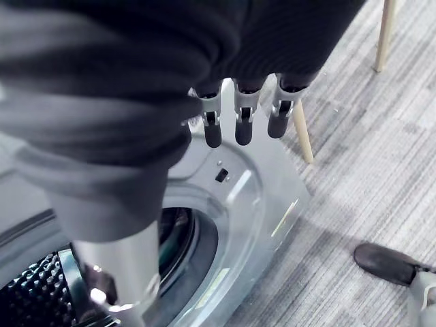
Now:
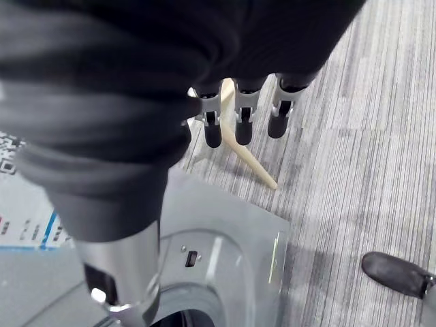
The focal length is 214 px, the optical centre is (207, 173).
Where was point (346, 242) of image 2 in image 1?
[359, 232]
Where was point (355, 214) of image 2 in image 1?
[382, 212]
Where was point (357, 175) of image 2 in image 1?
[403, 175]
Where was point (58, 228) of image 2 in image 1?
hidden
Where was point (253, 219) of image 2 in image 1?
[283, 172]
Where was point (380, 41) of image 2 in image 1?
out of view
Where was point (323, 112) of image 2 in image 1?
[398, 99]
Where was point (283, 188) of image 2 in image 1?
[317, 164]
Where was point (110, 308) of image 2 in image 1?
on the gripper
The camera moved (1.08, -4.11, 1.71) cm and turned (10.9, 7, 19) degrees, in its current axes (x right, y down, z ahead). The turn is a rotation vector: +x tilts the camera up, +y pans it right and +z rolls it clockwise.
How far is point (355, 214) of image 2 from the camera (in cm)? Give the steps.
In image 1: (382, 212)
Lens distortion: small
With the camera's turn undone = (382, 212) rotated by (-10.9, -7, -19) degrees = (355, 197)
Parallax in y = 197 - 214 = -17 px
Pixels from centre = 197 - 173 = 24 px
Depth = (focal length · move down - pixels from centre · move ahead) / parallax = (214 · (-4.11) - 24 · 1.71) / (-17) = (-879.54 - 41.04) / (-17) = -920.58 / (-17) = 54.2 cm
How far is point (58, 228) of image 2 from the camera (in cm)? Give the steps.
In image 1: hidden, so can't triangulate
Depth ≈ 15.8 cm
